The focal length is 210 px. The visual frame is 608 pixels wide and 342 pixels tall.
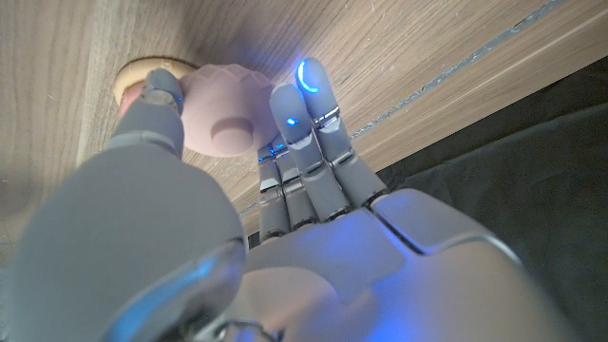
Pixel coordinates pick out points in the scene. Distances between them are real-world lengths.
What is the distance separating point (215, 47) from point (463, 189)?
54.4 cm

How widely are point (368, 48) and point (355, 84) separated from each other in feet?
0.153

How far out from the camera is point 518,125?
0.429 m

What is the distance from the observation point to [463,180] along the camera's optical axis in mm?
478

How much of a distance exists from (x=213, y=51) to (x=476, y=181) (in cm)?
54.8

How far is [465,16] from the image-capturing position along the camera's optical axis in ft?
0.732

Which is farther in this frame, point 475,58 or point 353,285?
point 475,58

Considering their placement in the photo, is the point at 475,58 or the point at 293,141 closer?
the point at 293,141

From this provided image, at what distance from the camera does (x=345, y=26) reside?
0.199 m

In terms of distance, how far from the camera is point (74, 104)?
0.204m

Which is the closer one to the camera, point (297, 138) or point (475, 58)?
point (297, 138)

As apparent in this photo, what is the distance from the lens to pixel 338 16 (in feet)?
0.624

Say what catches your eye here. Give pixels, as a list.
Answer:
- pink ring (226, 118)

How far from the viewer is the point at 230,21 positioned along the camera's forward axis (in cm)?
17.2

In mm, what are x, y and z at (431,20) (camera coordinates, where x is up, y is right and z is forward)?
(146, 135, 217)

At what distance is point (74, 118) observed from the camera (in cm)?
21.7

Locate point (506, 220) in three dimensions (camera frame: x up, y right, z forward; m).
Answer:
(-0.082, 0.411, 0.421)

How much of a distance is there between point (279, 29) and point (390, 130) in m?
0.300
